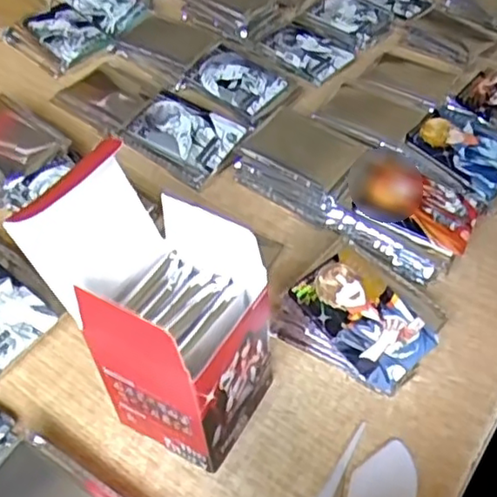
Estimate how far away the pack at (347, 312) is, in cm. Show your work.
Edges: (294, 282), (417, 368)
Real size ≈ 9.4 cm
Apparent size = √((417 - 294)² + (368 - 282)²) = 150 px
Focal length ≈ 640 px
Distance from the camera = focal length · real size / apparent size = 640 · 9.4 / 150 = 40.1 cm
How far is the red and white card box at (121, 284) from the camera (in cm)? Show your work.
Edges: (81, 160), (243, 430)
Real size ≈ 16.4 cm
Apparent size = √((243 - 81)² + (430 - 160)²) = 315 px
Distance from the camera = focal length · real size / apparent size = 640 · 16.4 / 315 = 33.3 cm
